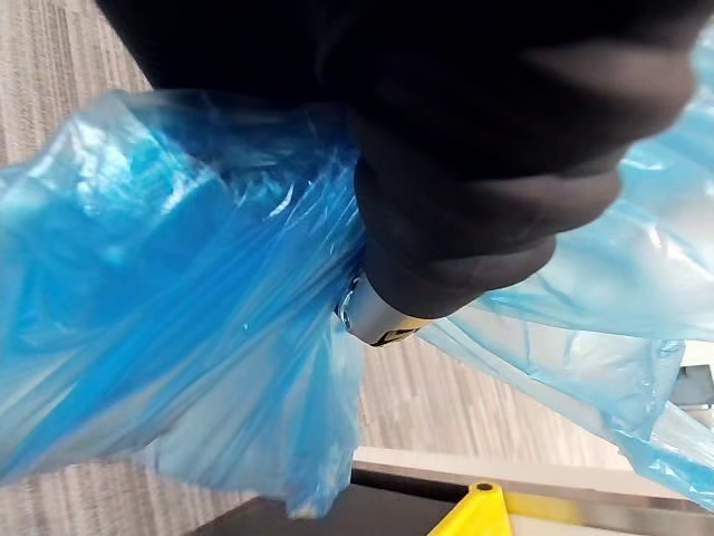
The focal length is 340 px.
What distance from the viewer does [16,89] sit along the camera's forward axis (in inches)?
19.43

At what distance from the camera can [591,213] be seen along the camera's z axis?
7.7 centimetres

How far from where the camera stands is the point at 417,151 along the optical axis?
6.7 cm

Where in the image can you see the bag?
(169, 324)

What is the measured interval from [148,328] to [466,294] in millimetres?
117

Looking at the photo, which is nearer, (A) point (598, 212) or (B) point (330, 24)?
(B) point (330, 24)

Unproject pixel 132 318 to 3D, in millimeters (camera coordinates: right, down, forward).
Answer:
(-89, 15, 129)

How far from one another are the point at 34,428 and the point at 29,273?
6.6 cm

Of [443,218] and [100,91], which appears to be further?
[100,91]

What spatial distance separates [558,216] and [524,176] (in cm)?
1.4

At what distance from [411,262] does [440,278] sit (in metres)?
0.010

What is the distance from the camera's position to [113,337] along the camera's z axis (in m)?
0.130

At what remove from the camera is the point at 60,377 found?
130 mm

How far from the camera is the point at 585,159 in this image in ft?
0.206

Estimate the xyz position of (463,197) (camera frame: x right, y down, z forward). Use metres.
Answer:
(0.021, -0.017, 0.071)

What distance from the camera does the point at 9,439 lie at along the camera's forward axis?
143 mm

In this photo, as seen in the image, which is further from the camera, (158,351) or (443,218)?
(158,351)

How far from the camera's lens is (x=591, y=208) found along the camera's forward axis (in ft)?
0.248
